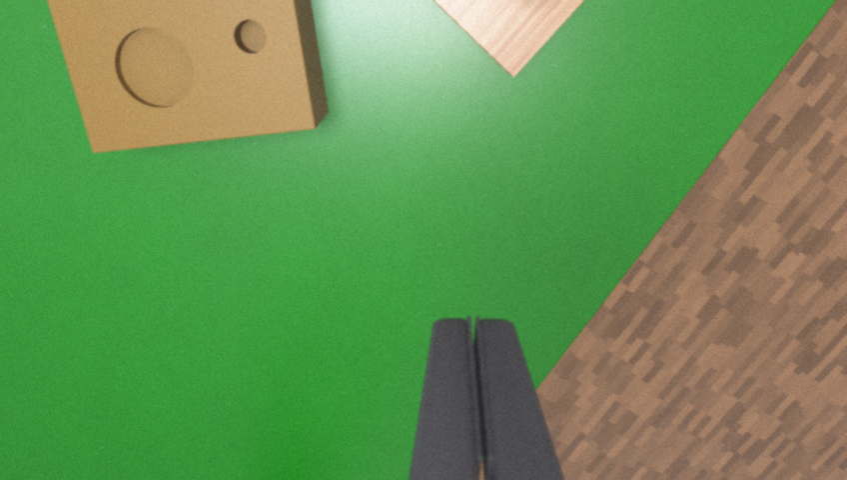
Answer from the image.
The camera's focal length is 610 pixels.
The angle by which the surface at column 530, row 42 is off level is 0°.
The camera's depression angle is 69°.
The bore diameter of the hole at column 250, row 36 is 1.9 cm.
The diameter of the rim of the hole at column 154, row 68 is 4.6 cm.
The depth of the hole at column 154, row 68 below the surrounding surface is 0.7 cm.
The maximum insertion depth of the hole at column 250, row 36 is 1.6 cm.
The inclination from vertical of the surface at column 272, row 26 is 90°.
